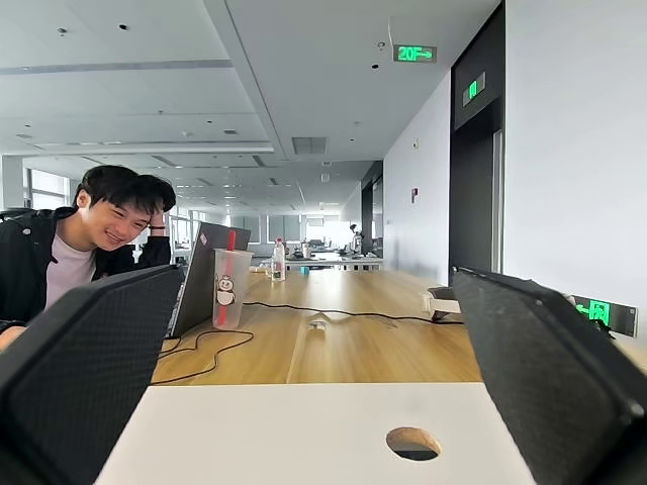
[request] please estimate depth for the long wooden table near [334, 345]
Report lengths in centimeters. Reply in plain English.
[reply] Measured from the camera, the long wooden table near [334, 345] is 54.5 cm away.
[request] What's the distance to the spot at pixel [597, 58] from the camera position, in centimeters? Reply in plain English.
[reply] The estimated depth of the spot at pixel [597, 58] from the camera is 122.7 cm.
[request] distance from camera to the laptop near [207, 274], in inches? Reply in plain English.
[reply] From the lens, the laptop near [207, 274] is about 24.9 in away.
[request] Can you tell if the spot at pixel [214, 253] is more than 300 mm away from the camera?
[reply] Yep
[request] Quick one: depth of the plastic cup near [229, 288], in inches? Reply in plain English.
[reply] Seen from the camera, the plastic cup near [229, 288] lies at a depth of 24.9 in.
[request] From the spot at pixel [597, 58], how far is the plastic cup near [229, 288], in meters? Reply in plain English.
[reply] The distance separating the spot at pixel [597, 58] and the plastic cup near [229, 288] is roughly 1.692 m.
